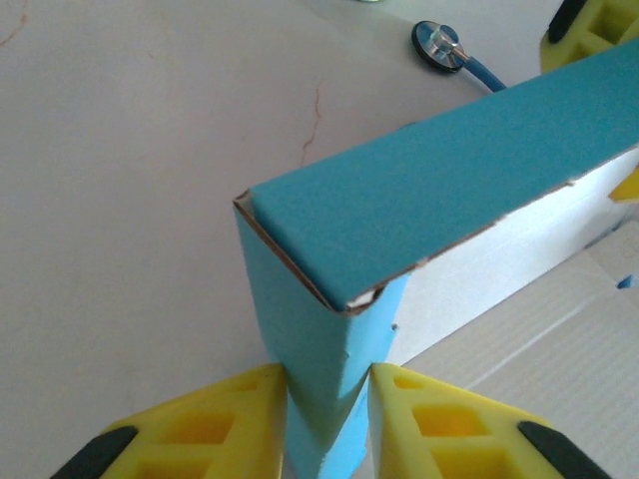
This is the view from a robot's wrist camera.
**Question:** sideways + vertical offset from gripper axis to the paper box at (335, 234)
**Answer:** Along its own axes, the gripper should go toward the paper box at (335, 234) by 0.1 centimetres to the right and 4.7 centimetres up.

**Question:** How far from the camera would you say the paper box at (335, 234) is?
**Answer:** The paper box at (335, 234) appears at a camera distance of 5.9 centimetres.

